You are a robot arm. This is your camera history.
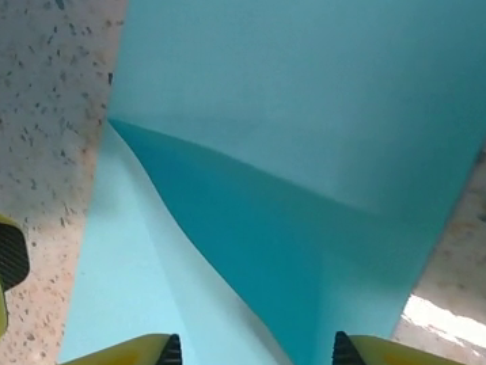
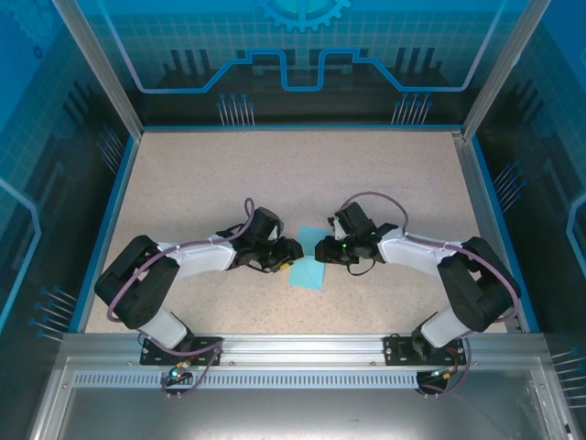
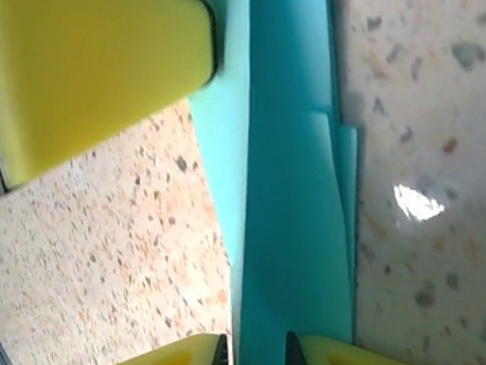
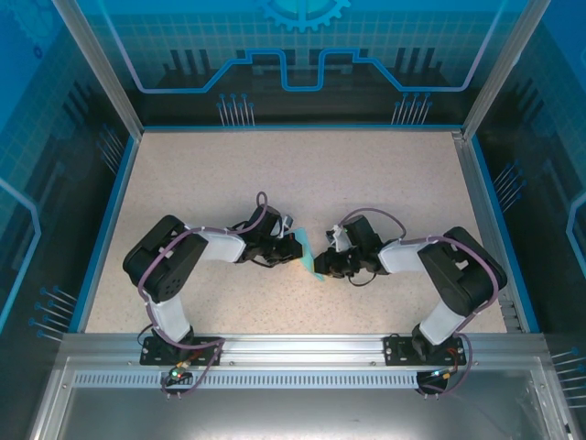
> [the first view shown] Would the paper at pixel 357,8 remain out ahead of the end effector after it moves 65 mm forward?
no
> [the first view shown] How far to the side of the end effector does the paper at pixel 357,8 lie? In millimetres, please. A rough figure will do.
right 20 mm
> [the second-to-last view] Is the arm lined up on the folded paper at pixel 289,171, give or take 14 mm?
no
